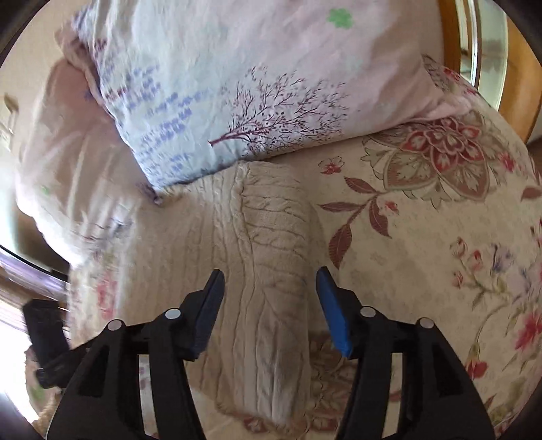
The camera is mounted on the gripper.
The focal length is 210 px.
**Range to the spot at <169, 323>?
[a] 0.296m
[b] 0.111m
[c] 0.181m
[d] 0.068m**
[d] 0.068m

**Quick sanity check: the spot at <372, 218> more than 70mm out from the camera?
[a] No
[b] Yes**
[b] Yes

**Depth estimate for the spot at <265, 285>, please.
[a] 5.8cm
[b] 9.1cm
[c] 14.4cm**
[c] 14.4cm

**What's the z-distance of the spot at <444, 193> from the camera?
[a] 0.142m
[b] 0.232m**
[a] 0.142m

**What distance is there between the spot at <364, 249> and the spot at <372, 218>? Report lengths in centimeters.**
2.8cm

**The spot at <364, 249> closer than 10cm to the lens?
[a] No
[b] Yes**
[a] No

